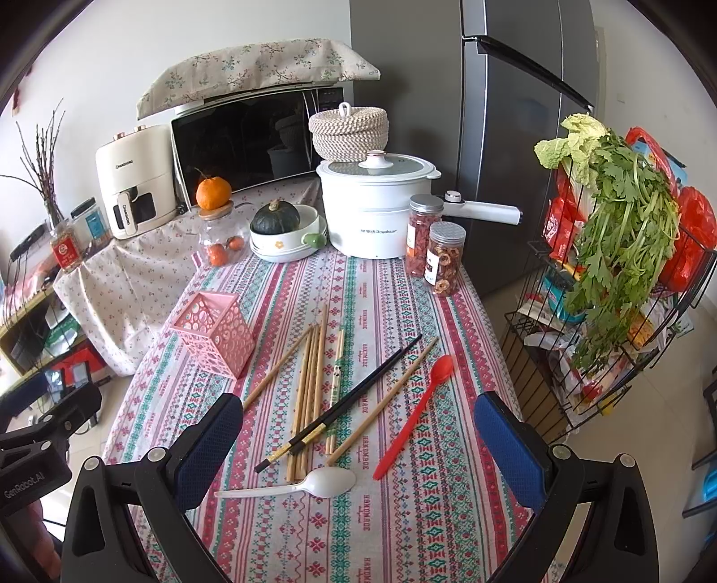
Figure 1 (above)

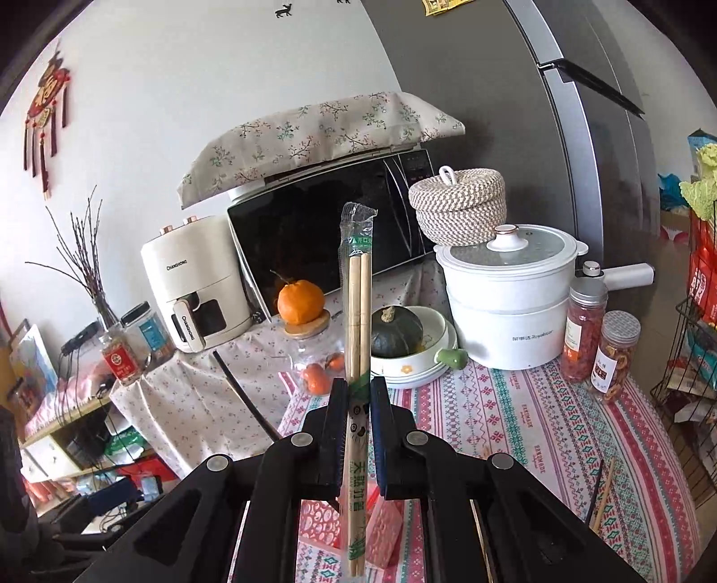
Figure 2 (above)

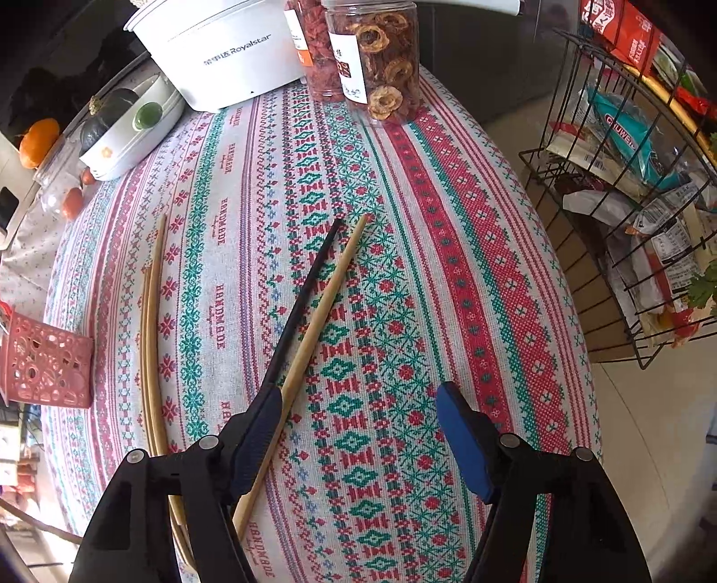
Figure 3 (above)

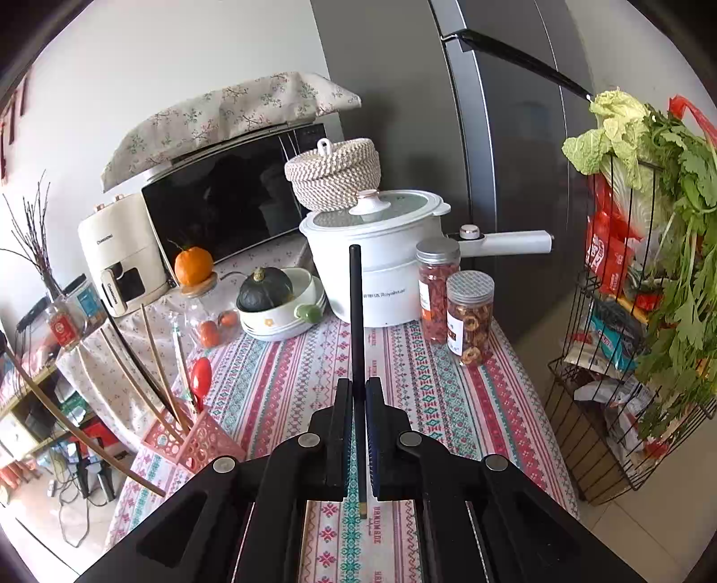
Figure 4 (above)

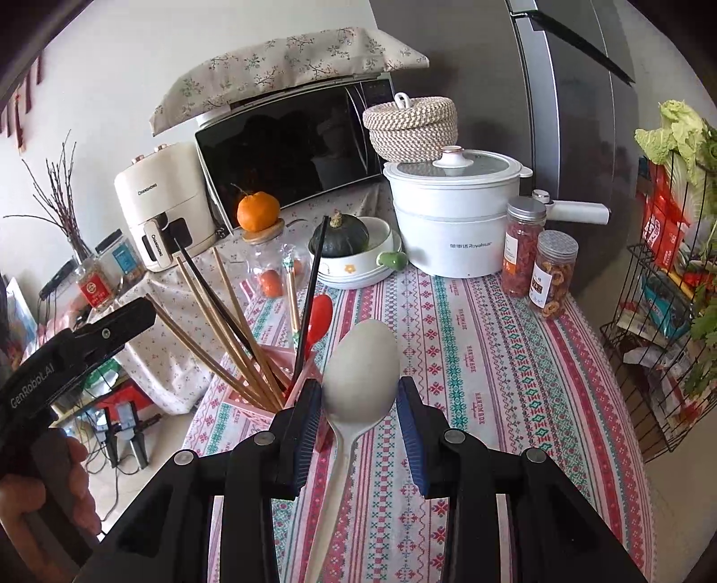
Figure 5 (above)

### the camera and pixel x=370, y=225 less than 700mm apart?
yes

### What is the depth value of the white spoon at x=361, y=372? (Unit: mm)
about 127mm

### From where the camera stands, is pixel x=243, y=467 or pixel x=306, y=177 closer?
pixel x=243, y=467

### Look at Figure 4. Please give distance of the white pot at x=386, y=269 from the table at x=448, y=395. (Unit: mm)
about 186mm

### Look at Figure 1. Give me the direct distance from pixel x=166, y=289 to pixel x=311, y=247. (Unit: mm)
about 506mm

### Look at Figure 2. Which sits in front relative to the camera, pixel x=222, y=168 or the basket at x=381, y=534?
the basket at x=381, y=534

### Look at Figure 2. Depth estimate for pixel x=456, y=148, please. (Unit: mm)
about 620mm

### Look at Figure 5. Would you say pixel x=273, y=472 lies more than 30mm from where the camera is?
yes

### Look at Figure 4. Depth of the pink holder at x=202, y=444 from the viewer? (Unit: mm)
about 232mm

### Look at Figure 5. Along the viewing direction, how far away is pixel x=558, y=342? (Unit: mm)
about 304mm

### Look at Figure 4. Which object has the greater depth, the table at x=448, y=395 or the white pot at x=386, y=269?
the white pot

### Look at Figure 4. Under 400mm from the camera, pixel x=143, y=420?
no

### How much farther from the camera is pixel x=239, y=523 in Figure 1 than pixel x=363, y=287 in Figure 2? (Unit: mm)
85mm

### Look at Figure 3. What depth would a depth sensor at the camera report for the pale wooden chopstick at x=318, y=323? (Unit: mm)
about 135mm

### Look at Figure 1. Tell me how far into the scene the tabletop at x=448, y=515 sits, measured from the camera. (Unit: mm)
about 214mm

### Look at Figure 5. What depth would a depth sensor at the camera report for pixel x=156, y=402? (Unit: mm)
about 672mm

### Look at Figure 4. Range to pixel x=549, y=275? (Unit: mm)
about 690mm

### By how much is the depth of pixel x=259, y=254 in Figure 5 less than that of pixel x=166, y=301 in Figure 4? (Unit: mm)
104mm

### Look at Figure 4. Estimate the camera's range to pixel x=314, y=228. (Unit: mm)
about 390mm

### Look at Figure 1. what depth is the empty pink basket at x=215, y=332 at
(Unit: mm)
about 294mm

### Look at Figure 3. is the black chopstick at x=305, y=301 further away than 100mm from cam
yes

